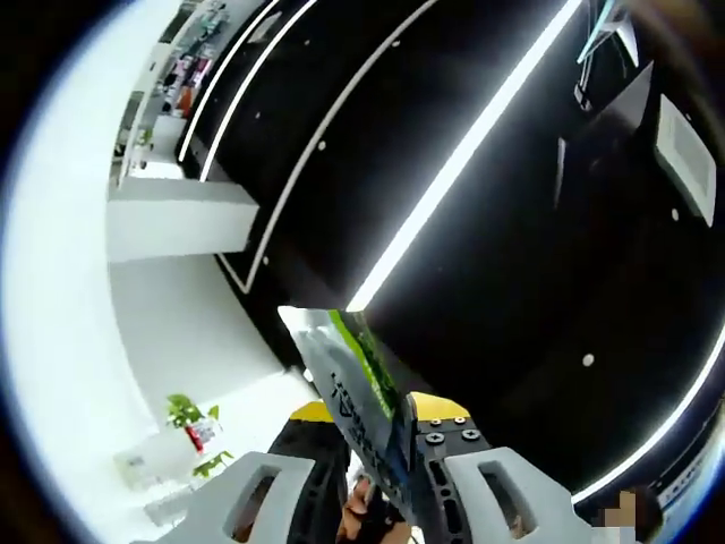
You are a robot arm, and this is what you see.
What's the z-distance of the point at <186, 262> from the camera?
Close to 286.7 centimeters.
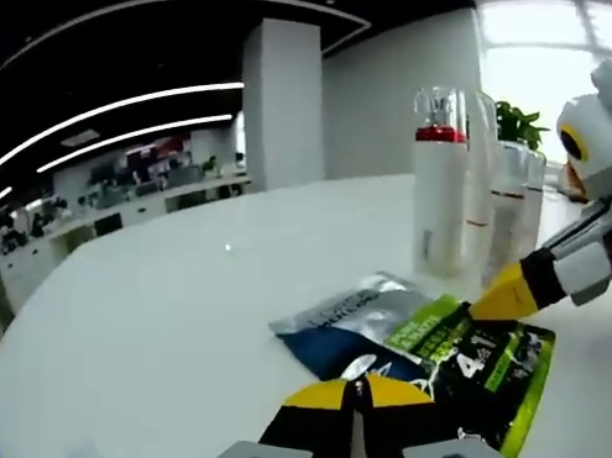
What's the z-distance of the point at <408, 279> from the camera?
Close to 21.2 centimeters.
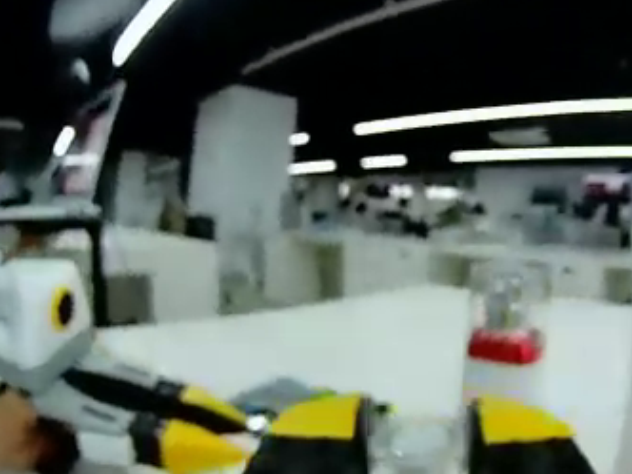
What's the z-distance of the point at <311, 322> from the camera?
Close to 70.8 centimeters.
